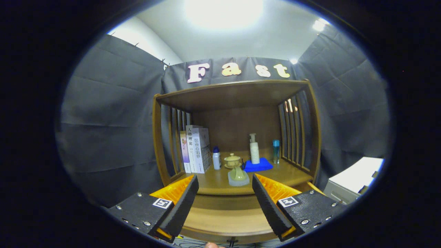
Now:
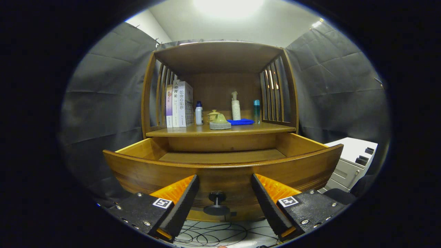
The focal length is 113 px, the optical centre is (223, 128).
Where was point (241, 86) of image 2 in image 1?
[259, 121]
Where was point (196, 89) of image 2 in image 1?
[211, 129]
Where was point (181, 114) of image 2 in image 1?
[198, 162]
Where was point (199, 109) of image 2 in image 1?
[216, 155]
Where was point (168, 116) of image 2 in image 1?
[185, 163]
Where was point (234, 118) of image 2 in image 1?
[253, 161]
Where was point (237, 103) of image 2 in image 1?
[256, 146]
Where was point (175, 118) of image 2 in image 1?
[193, 165]
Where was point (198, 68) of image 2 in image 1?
[211, 106]
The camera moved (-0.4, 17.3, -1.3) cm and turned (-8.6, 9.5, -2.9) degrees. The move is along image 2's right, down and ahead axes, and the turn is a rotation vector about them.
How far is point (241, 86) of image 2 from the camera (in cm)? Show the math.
Match in image 1: (259, 121)
Lens distortion: too large to triangulate
Depth by eye ~ 66.2 cm
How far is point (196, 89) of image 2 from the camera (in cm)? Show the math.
Match in image 1: (211, 129)
Lens distortion: too large to triangulate
Depth by eye ~ 65.2 cm
